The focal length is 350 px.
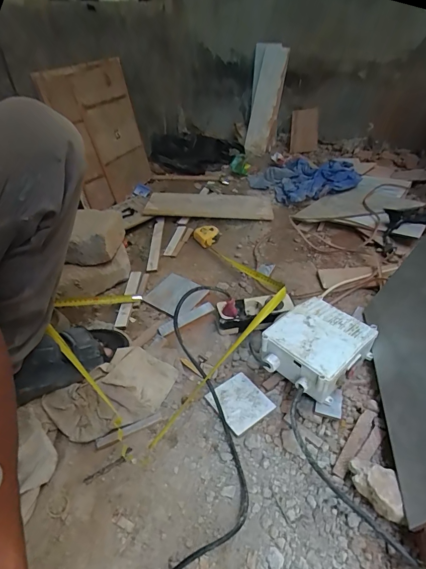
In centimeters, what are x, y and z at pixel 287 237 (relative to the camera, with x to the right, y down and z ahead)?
(21.5, -13.3, 100.5)

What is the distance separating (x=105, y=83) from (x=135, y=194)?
1.139 feet

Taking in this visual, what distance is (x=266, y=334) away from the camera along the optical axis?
1.911 ft

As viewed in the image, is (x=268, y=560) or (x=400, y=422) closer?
(x=268, y=560)

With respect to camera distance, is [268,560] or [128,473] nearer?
[268,560]

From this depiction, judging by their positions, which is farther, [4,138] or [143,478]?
[143,478]

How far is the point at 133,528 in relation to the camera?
0.454 meters

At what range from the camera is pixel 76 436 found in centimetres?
54.3

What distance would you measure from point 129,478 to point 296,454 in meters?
0.242

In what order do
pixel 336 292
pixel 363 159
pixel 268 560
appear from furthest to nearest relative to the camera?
1. pixel 363 159
2. pixel 336 292
3. pixel 268 560

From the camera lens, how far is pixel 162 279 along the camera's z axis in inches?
33.75

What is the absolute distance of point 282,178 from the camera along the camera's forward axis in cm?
125.9

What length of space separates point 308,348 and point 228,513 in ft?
0.839

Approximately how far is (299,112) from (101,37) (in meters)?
0.814

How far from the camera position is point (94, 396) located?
0.585 metres

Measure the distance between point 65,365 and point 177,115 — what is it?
1.382 m

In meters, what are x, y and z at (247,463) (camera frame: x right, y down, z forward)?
(0.050, 0.258, 0.509)

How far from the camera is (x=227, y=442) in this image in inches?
20.88

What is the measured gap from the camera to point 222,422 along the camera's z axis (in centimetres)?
55.6

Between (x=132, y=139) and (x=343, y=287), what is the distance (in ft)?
2.882

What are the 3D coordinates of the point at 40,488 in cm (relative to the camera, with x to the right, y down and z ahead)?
(-24.4, 29.0, 49.9)

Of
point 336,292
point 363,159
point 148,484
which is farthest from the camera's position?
point 363,159

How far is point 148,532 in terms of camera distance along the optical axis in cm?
45.2
